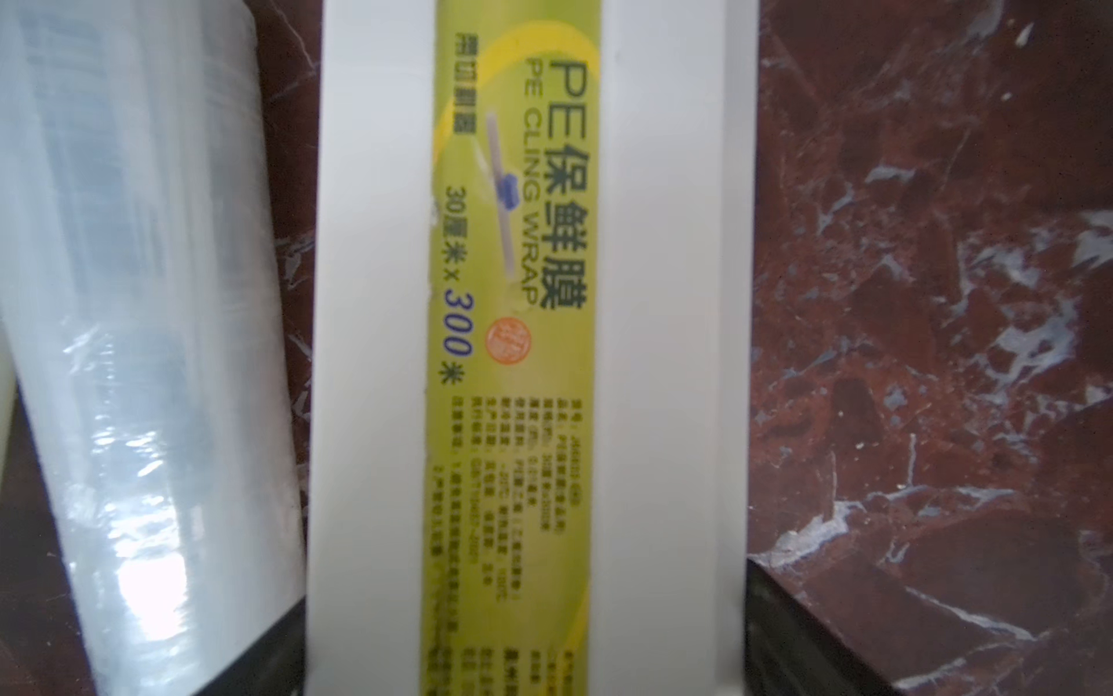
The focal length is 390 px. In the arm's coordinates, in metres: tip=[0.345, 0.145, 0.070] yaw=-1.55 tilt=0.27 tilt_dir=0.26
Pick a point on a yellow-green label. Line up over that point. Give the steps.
Yellow-green label: pixel (516, 136)
Going straight down, the gripper lands at: (546, 572)
Error right in the picture ≈ -0.005 m
Error up in the picture ≈ 0.089 m
Picture right, in the arm's axes = (cos(yaw), sin(yaw)) = (cos(-1.55), sin(-1.55)) = (0.021, -1.000)
Picture up, in the arm's axes = (-sin(yaw), cos(yaw)) = (1.000, 0.021)
Move = error right · picture right + error up · picture up = -0.005 · (0.021, -1.000) + 0.089 · (1.000, 0.021) = (0.089, 0.007) m
Target = tip + move = (0.345, 0.145) + (0.089, 0.007) = (0.434, 0.152) m
Distance to move = √(0.089² + 0.007²) = 0.089 m
Already lined up (within 0.02 m)? 0.089 ≥ 0.02, so no
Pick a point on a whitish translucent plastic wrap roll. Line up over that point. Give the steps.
Whitish translucent plastic wrap roll: pixel (141, 274)
Going straight down, the gripper lands at: (546, 572)
Error right in the picture ≈ -0.106 m
Error up in the picture ≈ 0.066 m
Picture right, in the arm's axes = (cos(yaw), sin(yaw)) = (cos(-1.55), sin(-1.55)) = (0.021, -1.000)
Picture up, in the arm's axes = (-sin(yaw), cos(yaw)) = (1.000, 0.021)
Move = error right · picture right + error up · picture up = -0.106 · (0.021, -1.000) + 0.066 · (1.000, 0.021) = (0.064, 0.107) m
Target = tip + move = (0.345, 0.145) + (0.064, 0.107) = (0.409, 0.252) m
Distance to move = √(0.064² + 0.107²) = 0.125 m
Already lined up (within 0.02 m)? 0.125 ≥ 0.02, so no
